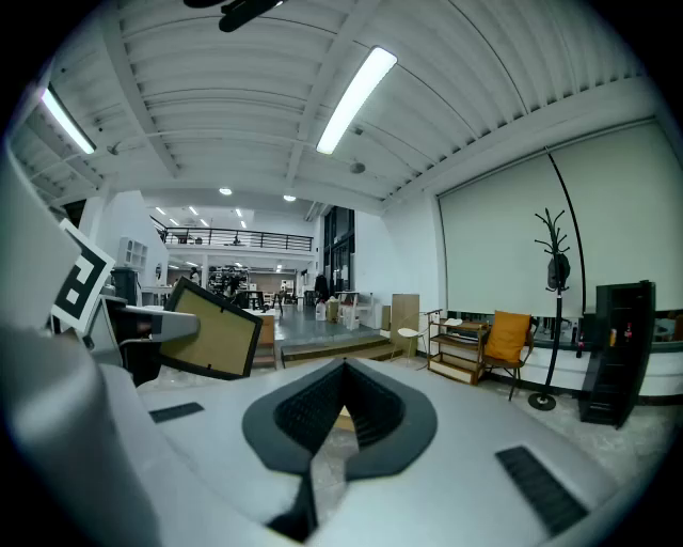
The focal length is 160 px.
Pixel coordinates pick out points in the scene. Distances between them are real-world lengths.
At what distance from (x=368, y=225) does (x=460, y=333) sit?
295.5 centimetres

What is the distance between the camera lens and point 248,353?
0.23 metres

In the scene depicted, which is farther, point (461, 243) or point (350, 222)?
point (350, 222)

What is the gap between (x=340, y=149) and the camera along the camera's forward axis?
1819 mm

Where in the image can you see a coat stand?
(557, 272)

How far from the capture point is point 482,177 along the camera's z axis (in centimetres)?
160.2

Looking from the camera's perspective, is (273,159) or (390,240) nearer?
(273,159)

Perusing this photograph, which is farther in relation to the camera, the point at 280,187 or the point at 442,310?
the point at 280,187

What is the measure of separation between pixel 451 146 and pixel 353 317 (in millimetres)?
3205

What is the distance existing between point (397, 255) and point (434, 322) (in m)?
1.46

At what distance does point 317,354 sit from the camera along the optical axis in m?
2.17

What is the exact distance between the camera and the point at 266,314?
189.7 cm

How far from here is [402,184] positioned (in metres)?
2.56

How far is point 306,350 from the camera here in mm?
2182

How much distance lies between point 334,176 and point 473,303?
111.40 inches

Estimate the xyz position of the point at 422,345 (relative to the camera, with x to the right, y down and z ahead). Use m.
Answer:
(1.222, 1.073, 2.303)

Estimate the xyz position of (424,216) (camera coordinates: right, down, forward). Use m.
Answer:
(1.285, -0.994, 2.367)

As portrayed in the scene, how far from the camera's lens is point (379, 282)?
3.36 meters
